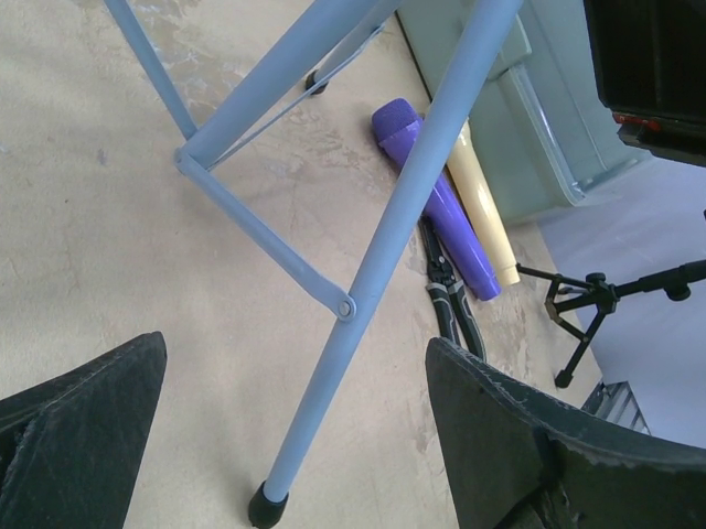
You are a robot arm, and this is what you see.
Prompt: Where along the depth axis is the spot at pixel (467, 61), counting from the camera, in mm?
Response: 172 millimetres

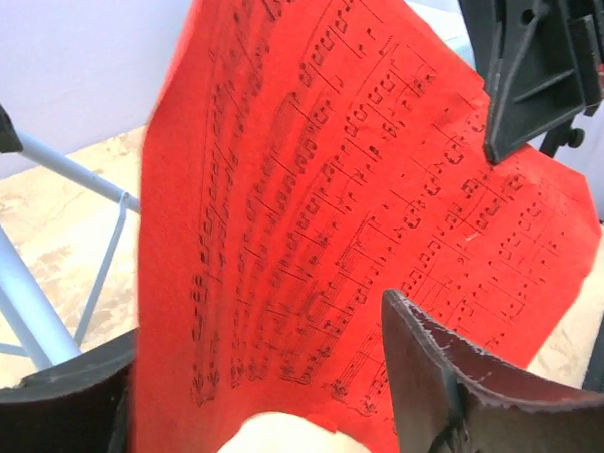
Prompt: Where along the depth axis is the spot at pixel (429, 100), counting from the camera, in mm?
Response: 212 millimetres

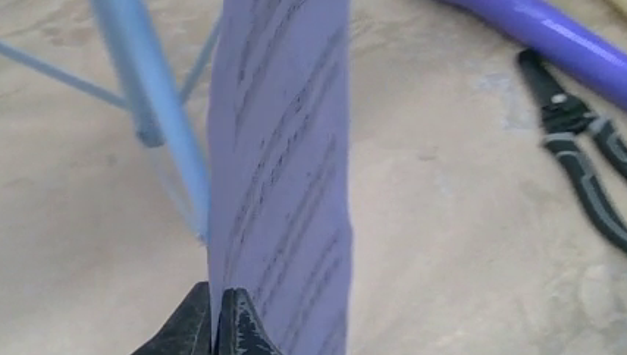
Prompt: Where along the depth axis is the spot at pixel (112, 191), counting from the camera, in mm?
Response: 442 millimetres

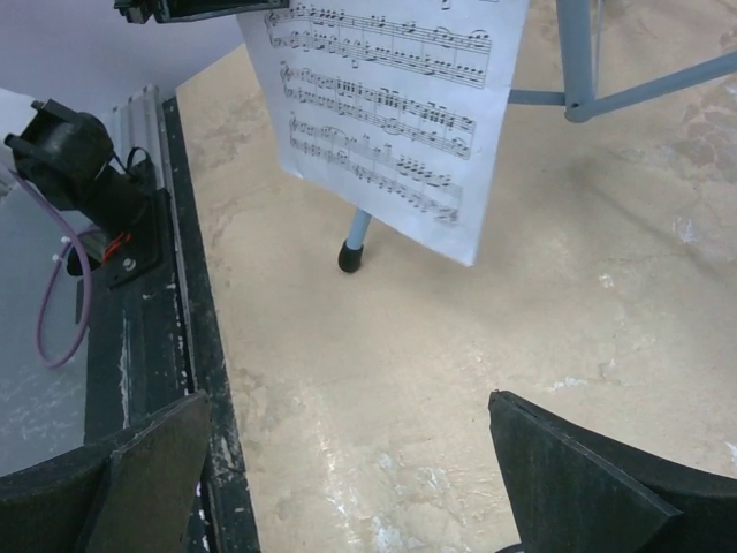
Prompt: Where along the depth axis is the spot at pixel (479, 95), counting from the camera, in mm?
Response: 276 millimetres

